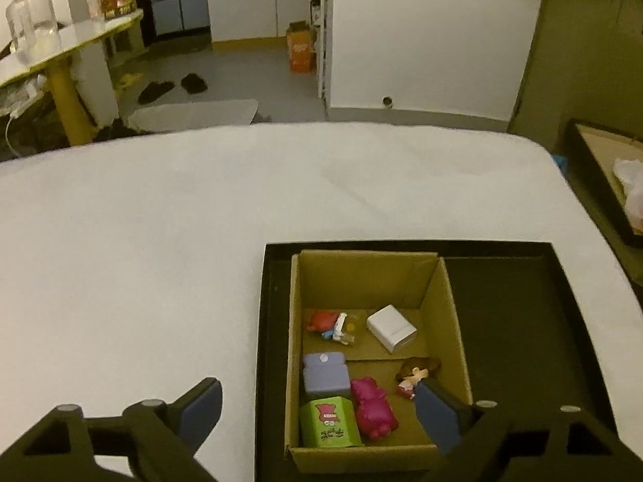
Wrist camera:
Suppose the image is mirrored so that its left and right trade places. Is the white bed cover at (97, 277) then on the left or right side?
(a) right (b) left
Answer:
(a)
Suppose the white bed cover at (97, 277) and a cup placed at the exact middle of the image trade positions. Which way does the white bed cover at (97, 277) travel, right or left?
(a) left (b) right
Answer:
(b)
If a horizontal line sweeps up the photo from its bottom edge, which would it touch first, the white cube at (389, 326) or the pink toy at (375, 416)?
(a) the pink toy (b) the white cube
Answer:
(a)
